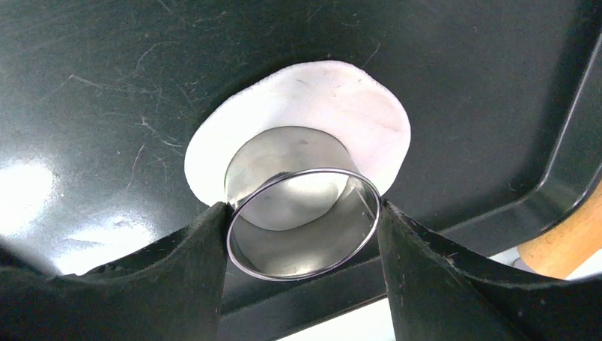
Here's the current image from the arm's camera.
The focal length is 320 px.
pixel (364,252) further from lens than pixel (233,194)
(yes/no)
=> yes
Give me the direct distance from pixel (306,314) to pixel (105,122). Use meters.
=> 0.176
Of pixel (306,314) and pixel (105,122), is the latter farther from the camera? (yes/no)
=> no
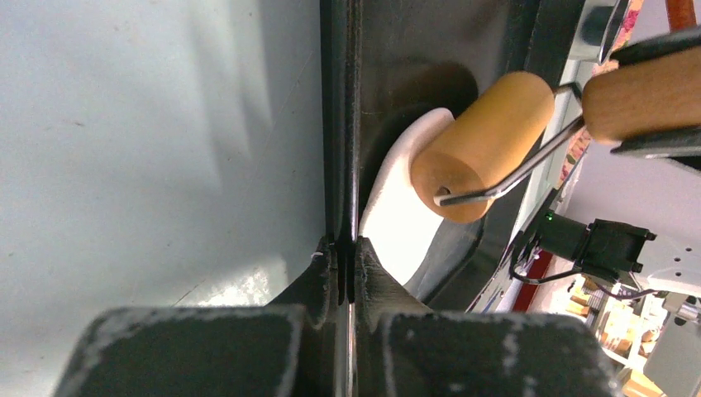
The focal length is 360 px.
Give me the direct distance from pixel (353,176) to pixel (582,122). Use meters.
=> 0.100
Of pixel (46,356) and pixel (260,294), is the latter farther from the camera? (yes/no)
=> yes
